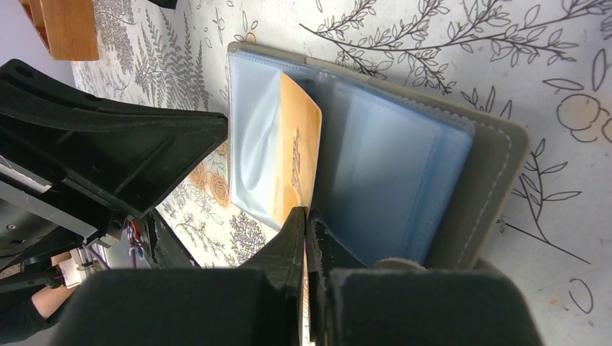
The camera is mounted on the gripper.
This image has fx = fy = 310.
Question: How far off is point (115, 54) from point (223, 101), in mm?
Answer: Just about 234mm.

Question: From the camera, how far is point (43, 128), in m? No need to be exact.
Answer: 0.16m.

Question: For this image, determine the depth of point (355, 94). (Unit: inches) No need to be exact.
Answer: About 5in.

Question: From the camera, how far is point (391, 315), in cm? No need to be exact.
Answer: Its depth is about 3cm.

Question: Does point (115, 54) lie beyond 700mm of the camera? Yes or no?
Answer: No

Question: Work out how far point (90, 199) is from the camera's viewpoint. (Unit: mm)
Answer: 186mm or so.

